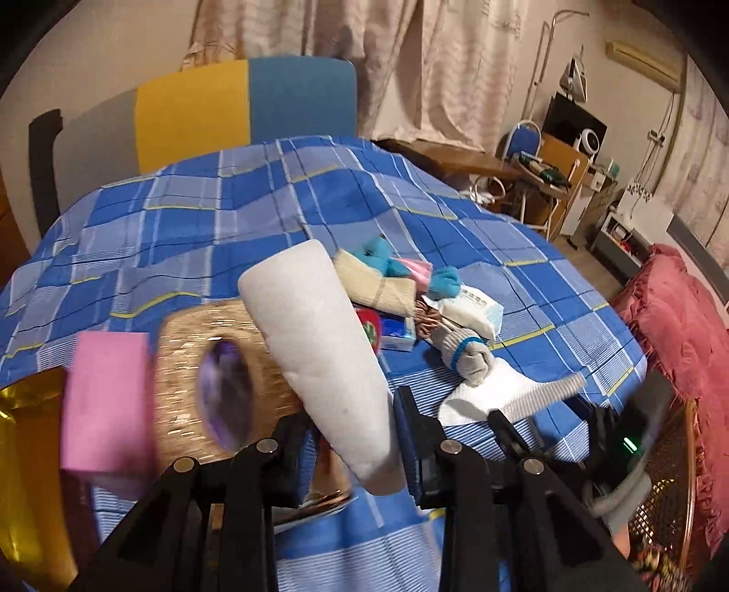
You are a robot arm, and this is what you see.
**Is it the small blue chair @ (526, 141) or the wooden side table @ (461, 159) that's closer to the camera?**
wooden side table

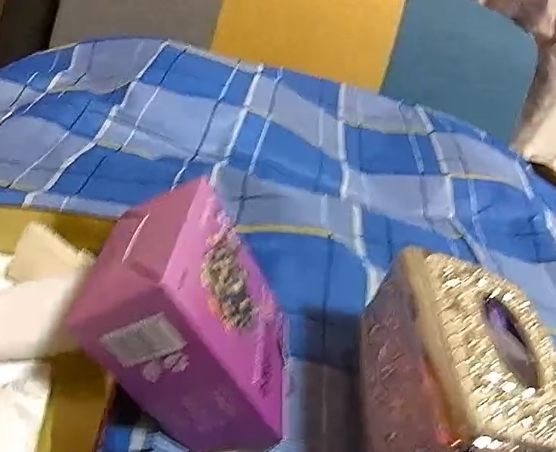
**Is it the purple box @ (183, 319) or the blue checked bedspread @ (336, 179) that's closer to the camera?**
purple box

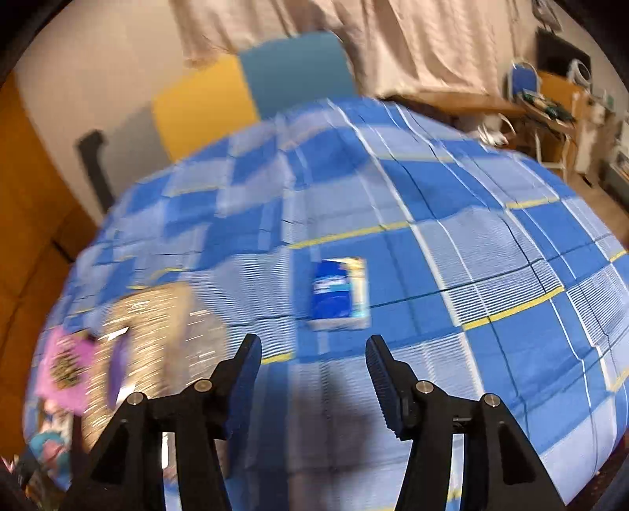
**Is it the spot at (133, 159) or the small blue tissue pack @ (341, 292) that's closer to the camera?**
small blue tissue pack @ (341, 292)

